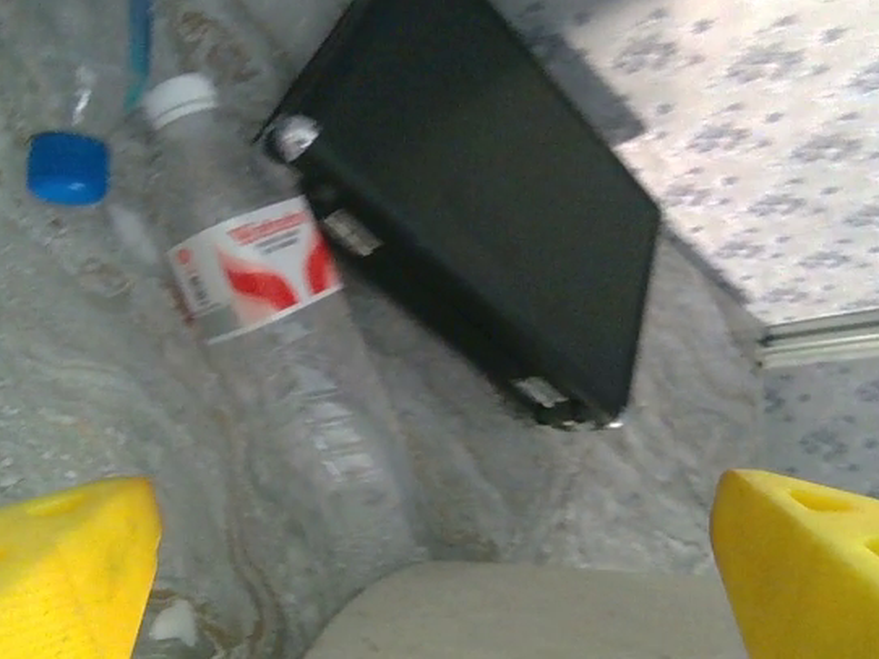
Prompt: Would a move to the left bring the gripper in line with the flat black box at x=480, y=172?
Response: nope

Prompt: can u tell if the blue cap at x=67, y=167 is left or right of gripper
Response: left

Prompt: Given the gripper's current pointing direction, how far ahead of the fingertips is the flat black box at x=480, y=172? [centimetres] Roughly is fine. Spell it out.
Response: thirty-one centimetres

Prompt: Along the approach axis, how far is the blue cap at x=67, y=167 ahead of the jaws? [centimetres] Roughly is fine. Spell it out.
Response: eighteen centimetres

